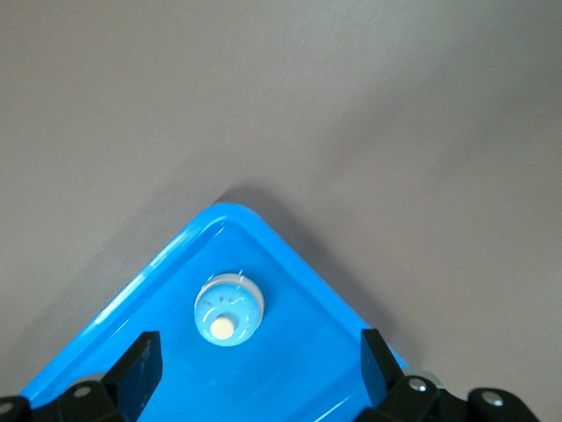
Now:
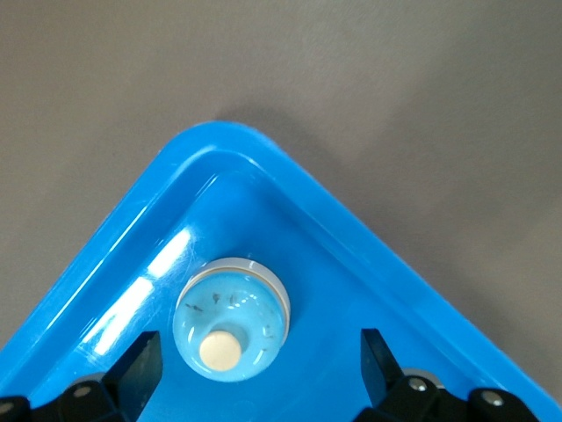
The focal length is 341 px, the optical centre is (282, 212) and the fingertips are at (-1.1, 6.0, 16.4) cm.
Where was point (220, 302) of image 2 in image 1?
[223, 301]
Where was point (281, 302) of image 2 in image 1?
[258, 301]
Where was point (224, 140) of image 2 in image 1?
[230, 214]
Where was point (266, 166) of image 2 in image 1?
[253, 229]
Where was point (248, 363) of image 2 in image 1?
[237, 336]
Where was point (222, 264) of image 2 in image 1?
[224, 278]
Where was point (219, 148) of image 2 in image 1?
[227, 218]
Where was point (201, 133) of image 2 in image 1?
[218, 209]
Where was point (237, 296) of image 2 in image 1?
[233, 298]
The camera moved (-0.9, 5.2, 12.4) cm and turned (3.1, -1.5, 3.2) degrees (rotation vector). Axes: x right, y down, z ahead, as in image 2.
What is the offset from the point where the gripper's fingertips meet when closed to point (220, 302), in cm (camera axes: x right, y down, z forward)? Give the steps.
In image 1: (223, 301)
Lens distortion: small
Corrected for the turn = (223, 301) rotated by (-3.1, 1.5, -3.2) degrees = (237, 324)
Parallax in y = 324 - 302 = 22 px
Pixels from centre = 324 - 212 = 112 px
Depth = (focal length * move down - pixels from centre * move ahead) / parallax = (341 * 5.2 - 112 * 12.4) / 22 = (1773.2 - 1388.8) / 22 = 384.4 / 22 = 17.5 cm
Right of the camera = (x - centre x) * depth / focal length = (220 - 282) * 17.5 / 341 = -3.2 cm
Down from the camera = (y - centre y) * depth / focal length = (302 - 212) * 17.5 / 341 = 4.6 cm
From the fingertips = (right, down, depth) - fingertips = (-3.2, 4.6, 17.5) - (-1.1, 6.0, 16.4) = (-2.1, -1.4, 1.1) cm
Between the fingers? maybe
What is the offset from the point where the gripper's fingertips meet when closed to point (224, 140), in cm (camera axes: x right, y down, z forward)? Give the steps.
In image 1: (230, 214)
Lens distortion: small
Corrected for the turn = (230, 214) rotated by (-3.1, 1.5, -3.2) degrees = (240, 235)
Parallax in y = 235 - 140 = 95 px
Pixels from centre = 235 - 212 = 23 px
Depth = (focal length * move down - pixels from centre * move ahead) / parallax = (341 * 5.2 - 23 * 12.4) / 95 = (1773.2 - 285.2) / 95 = 1488 / 95 = 15.7 cm
Right of the camera = (x - centre x) * depth / focal length = (224 - 282) * 15.7 / 341 = -2.7 cm
Down from the camera = (y - centre y) * depth / focal length = (140 - 212) * 15.7 / 341 = -3.3 cm
From the fingertips = (right, down, depth) - fingertips = (-2.7, -3.3, 15.7) - (-1.1, 6.0, 16.4) = (-1.6, -9.3, -0.7) cm
Between the fingers? no
